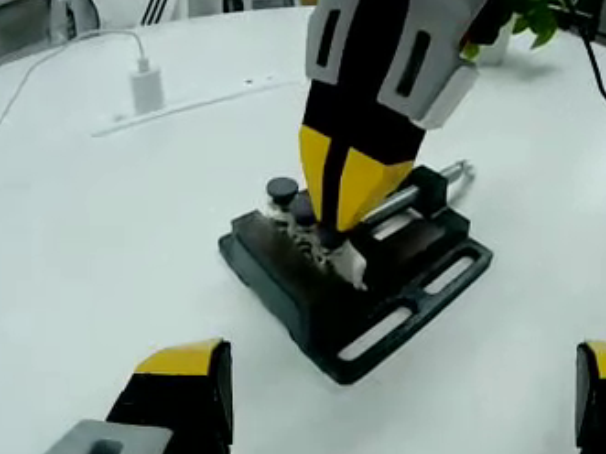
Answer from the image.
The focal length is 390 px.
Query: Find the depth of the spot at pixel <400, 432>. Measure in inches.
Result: I'd say 6.7 inches.
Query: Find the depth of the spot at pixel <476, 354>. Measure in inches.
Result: I'd say 7.9 inches.
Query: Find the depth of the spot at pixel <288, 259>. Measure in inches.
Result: I'd say 8.1 inches.
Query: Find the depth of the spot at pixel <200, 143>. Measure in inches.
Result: I'd say 15.4 inches.
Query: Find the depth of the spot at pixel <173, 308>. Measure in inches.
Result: I'd say 9.1 inches.
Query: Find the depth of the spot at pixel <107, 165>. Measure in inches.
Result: I'd say 14.1 inches.
